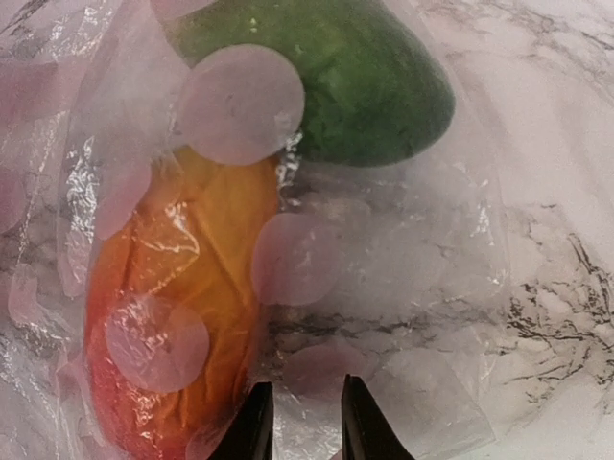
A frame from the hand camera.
**Question:** Q: lateral offset of the long orange-red fake fruit located at (184, 248) from the end effector's fingertips.
**Answer:** left by 0.028 metres

